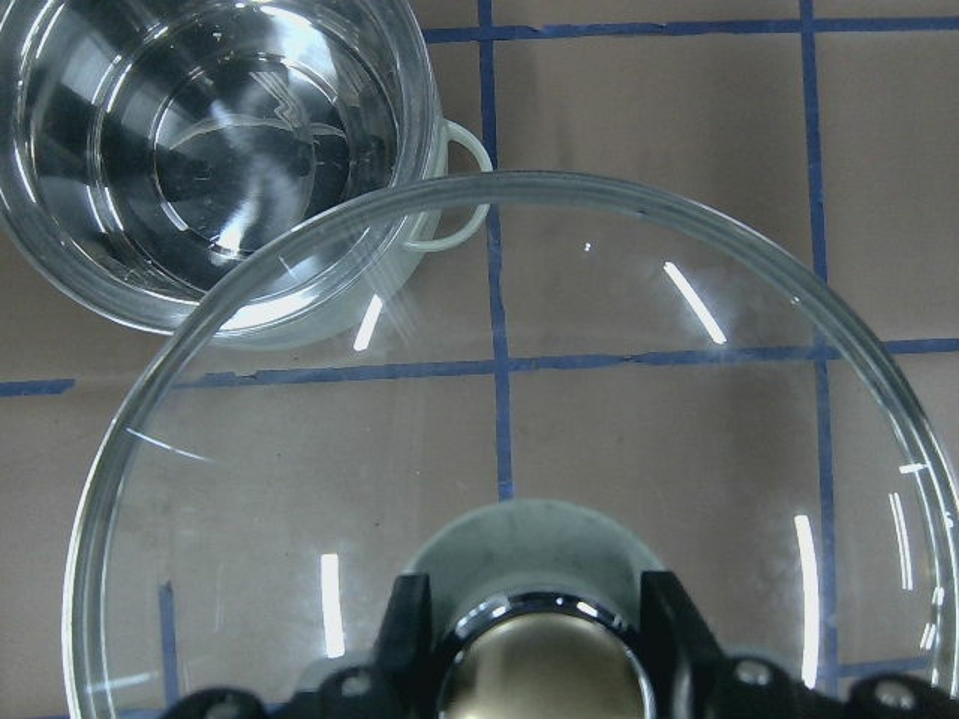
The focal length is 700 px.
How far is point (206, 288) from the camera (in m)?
0.446
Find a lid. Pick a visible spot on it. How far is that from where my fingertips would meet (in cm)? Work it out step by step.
Where the fingertips would meet: at (533, 610), depth ≈ 16.0 cm
Lid: at (627, 358), depth ≈ 51.1 cm
Forward = object depth - fingertip depth = 51.1 - 16.0 = 35.1 cm
Right of the fingertips ≈ 9.4 cm
Down from the fingertips ≈ -5.8 cm
Total distance = √(forward² + right² + down²) = √(35.1² + 9.4² + (-5.8)²) = 36.8 cm
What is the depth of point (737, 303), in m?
0.510
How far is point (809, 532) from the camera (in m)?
0.517
